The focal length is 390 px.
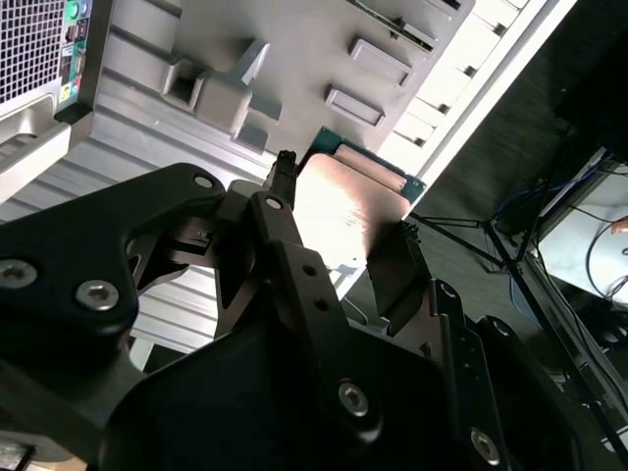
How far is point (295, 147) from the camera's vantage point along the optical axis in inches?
15.80

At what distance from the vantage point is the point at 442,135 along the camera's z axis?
1.300 feet

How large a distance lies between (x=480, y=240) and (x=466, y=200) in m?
0.160

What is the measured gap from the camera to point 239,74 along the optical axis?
25.3 centimetres

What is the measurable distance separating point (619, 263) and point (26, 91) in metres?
1.750

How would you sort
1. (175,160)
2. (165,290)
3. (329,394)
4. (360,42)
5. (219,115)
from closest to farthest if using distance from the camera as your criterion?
(329,394)
(219,115)
(360,42)
(175,160)
(165,290)

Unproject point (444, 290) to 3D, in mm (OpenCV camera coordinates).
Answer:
(39, 17, 116)

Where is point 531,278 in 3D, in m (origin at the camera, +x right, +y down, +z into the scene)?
(0.627, 0.128, 1.106)

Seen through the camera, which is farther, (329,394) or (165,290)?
(165,290)

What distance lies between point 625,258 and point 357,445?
1.743 metres

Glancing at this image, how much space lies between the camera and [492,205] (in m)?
1.401

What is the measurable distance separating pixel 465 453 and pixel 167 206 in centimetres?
7.6

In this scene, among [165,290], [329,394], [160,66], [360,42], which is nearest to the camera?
[329,394]

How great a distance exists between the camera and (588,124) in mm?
1064

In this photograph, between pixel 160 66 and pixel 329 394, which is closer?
pixel 329 394

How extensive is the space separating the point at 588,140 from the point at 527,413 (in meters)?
1.345

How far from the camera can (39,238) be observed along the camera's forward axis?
6.6 cm

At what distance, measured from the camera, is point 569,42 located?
107.9 cm

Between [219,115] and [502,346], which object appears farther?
[219,115]

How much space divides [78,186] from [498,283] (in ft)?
5.328

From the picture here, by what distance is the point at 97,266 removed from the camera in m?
0.067

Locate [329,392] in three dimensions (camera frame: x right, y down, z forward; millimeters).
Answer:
(3, 25, 61)

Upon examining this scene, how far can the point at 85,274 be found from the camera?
0.211ft
